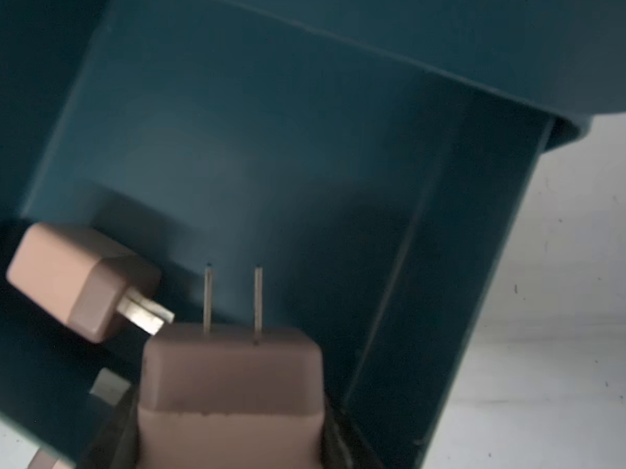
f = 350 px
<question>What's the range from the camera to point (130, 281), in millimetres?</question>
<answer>About 122 millimetres</answer>
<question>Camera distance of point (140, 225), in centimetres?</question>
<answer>About 13.8 centimetres</answer>
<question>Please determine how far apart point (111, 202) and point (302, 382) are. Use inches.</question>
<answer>About 4.3 inches</answer>
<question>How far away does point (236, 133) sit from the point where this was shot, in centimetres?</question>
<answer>About 14.2 centimetres</answer>
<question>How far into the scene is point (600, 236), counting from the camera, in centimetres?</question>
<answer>About 26.4 centimetres</answer>
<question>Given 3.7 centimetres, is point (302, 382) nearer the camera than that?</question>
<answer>No</answer>
